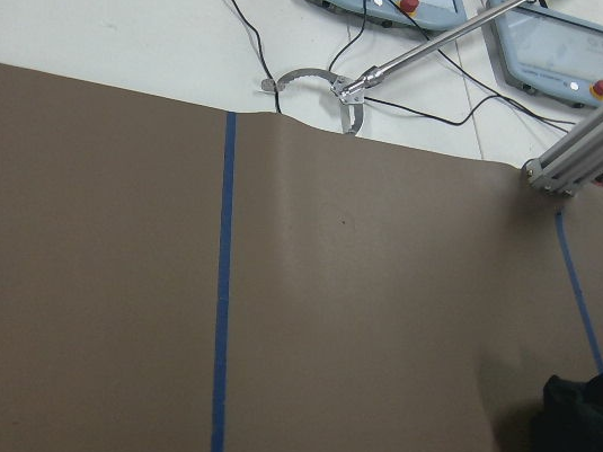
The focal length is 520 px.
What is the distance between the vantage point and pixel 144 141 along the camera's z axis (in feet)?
1.65

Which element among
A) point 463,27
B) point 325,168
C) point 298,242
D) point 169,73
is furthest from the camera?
point 463,27

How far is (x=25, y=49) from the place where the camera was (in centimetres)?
63.4

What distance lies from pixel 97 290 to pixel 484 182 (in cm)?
44.6

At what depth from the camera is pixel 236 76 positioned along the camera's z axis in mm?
729

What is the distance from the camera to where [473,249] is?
572 mm

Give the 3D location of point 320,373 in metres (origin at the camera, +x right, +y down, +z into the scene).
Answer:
(0.016, 0.127, 0.447)

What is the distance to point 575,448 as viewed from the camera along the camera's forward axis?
0.48 meters

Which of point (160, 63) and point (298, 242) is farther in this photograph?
point (160, 63)

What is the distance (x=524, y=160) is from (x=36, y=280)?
0.72 m

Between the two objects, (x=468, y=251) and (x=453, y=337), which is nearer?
(x=453, y=337)

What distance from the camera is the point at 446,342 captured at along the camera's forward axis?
0.50m

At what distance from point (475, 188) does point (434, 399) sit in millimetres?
261

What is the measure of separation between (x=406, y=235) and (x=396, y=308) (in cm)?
8.6

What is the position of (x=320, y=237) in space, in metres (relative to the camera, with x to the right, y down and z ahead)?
(0.019, 0.011, 0.516)

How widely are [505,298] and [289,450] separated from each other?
0.28 m

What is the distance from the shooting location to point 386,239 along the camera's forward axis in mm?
541

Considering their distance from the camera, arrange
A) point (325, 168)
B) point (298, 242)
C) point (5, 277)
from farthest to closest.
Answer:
1. point (325, 168)
2. point (298, 242)
3. point (5, 277)

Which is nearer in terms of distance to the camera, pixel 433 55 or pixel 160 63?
pixel 160 63

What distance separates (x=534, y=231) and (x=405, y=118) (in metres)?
0.27

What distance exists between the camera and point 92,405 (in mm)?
377

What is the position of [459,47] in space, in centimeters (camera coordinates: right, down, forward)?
(27.4, -30.9, 93.3)

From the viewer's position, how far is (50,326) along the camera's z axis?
39.4 centimetres
